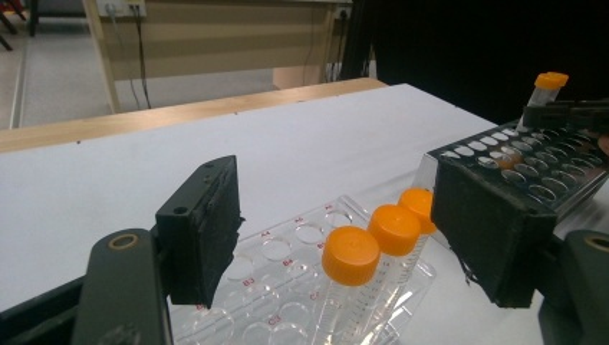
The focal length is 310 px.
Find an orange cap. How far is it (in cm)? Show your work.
Location: (352, 252)
Opposite edges: (341, 284), (359, 229)
Span in the image = sqrt((359 - 341)^2 + (284 - 229)^2) = 58 px
Physical span: about 2.2 cm
Depth = focal length * physical span / span in the image = 310 * 2.2 / 58 = 11.8 cm
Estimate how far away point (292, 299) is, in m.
0.155
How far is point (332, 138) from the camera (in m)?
0.436
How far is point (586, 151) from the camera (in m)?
0.320
